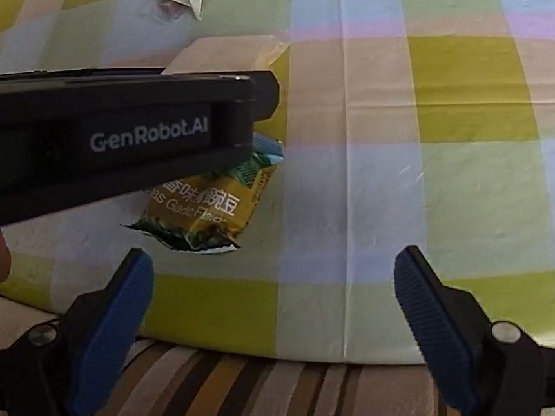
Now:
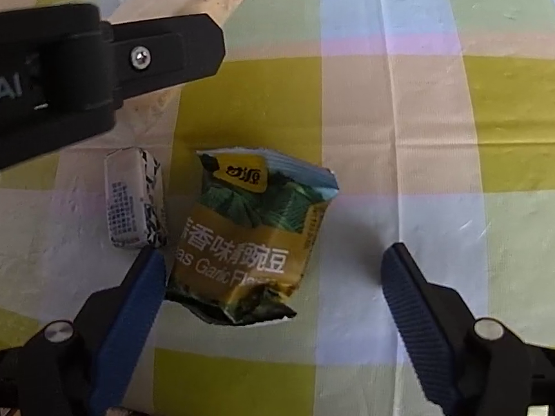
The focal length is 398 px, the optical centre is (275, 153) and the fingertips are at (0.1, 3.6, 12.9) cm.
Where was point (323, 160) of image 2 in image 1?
[287, 121]
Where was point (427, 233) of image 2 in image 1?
[371, 175]
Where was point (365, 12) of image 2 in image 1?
[327, 6]
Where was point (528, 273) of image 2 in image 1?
[463, 211]
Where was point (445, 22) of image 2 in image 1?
[393, 11]
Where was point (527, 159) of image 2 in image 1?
[461, 117]
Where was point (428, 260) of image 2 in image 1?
[370, 196]
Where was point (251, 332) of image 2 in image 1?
[210, 256]
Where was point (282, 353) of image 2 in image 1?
[247, 271]
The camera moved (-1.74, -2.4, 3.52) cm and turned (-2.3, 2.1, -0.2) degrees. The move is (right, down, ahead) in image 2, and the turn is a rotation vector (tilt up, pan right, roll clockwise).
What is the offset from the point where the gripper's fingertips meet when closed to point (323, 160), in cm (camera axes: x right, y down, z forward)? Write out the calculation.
Match in image 1: (287, 121)
Lens distortion: small
Without the rotation = (287, 121) rotated by (2.3, -2.1, 0.2) degrees = (273, 105)
Shift in y = 105 - 160 = -55 px
Pixels from centre = 105 - 153 = -48 px
Depth = (focal length * move down - pixels from centre * move ahead) / shift = (398 * (-2.4) - (-48) * 3.52) / (-55) = (-955.2 - (-168.96)) / (-55) = -786.24 / (-55) = 14.3 cm
Right of the camera = (x - centre x) * depth / focal length = (323 - 275) * 14.3 / 398 = 1.7 cm
Down from the camera = (y - centre y) * depth / focal length = (160 - 153) * 14.3 / 398 = 0.3 cm
From the fingertips = (right, down, depth) - fingertips = (1.7, 0.3, 14.3) - (0.1, 3.6, 12.9) = (1.6, -3.3, 1.4) cm
If I closed now, would that point be between the fingertips? no
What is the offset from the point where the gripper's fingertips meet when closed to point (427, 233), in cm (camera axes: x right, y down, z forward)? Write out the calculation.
Match in image 1: (371, 175)
Lens distortion: large, but it has little effect on this depth
Without the rotation = (371, 175) rotated by (2.3, -2.1, 0.2) degrees = (356, 159)
Shift in y = 159 - 233 = -74 px
Pixels from centre = 159 - 153 = 6 px
Depth = (focal length * move down - pixels from centre * move ahead) / shift = (398 * (-2.4) - 6 * 3.52) / (-74) = (-955.2 - 21.12) / (-74) = -976.32 / (-74) = 13.2 cm
Right of the camera ~ 5.4 cm
Down from the camera ~ 2.9 cm
From the fingertips = (right, down, depth) - fingertips = (5.4, 2.9, 13.2) - (0.1, 3.6, 12.9) = (5.3, -0.7, 0.3) cm
If I closed now, would that point be between the fingertips? no
